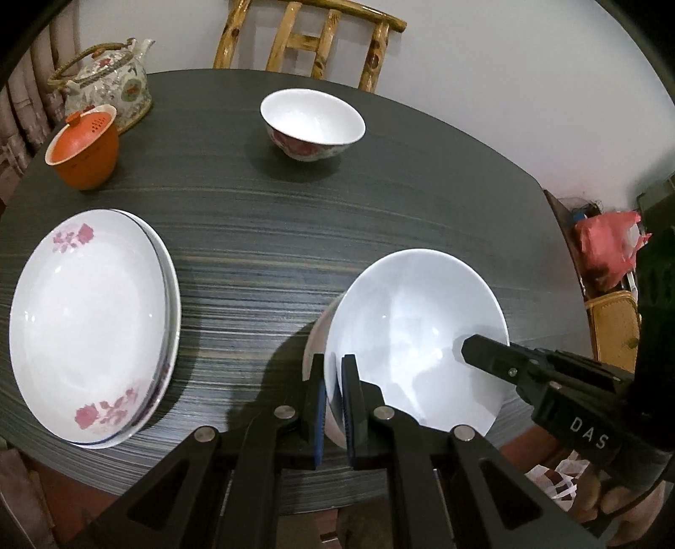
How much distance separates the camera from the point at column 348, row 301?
4.5 in.
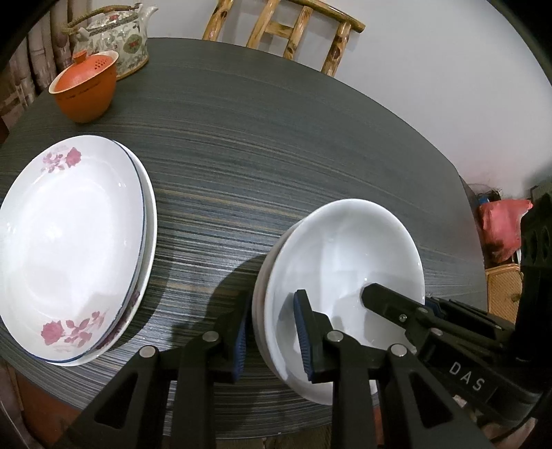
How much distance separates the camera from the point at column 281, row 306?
4.5 in.
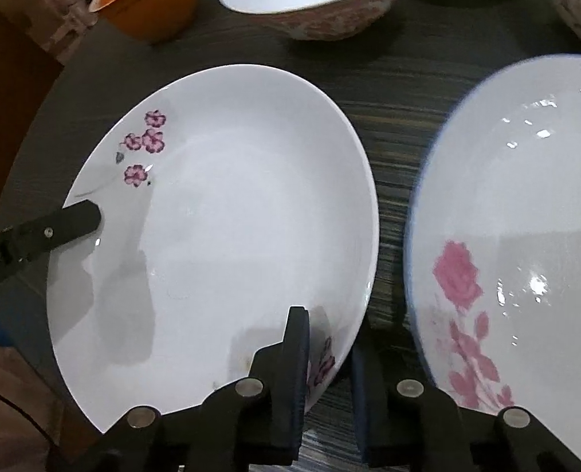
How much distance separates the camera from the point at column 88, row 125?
10.4 in.
